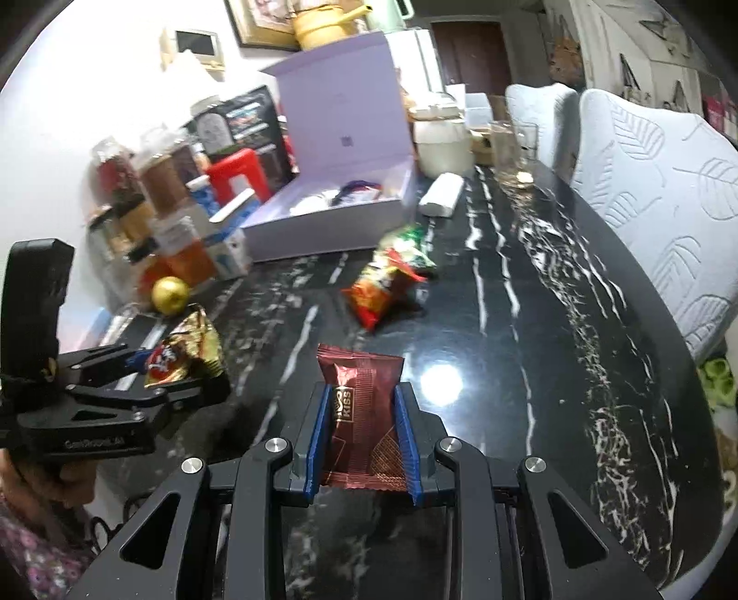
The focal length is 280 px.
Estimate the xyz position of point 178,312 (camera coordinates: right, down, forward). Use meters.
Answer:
(-0.258, -0.003, 0.337)

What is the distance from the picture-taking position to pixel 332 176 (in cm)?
49.1

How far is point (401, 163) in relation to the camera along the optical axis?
448mm

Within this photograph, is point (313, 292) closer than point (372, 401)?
No

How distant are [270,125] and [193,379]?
20.46 inches

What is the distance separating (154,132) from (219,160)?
151mm

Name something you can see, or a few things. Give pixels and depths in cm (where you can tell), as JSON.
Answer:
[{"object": "open lilac box", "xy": [332, 222], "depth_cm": 32.1}, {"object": "cereal packet", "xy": [194, 342], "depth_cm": 14.9}, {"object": "yellow apple", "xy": [171, 296], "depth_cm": 31.8}, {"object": "green packet", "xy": [406, 245], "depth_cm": 28.6}, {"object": "glass", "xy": [508, 143]}, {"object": "red-orange snack packet", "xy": [383, 291], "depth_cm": 22.8}]

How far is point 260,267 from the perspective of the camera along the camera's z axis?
0.372 meters

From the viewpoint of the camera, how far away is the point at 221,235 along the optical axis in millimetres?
324

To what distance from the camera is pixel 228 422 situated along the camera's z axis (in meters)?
0.198

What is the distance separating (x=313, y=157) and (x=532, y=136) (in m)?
0.390

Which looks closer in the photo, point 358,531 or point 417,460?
point 417,460

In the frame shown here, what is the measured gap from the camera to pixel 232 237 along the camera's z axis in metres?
0.343

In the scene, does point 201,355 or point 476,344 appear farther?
point 476,344

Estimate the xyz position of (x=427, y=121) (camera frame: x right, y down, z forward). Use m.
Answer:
(0.107, -0.323, 0.386)

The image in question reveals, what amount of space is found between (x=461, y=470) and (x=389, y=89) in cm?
51.9

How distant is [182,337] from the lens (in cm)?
14.8

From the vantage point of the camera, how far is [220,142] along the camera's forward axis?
35.0 cm
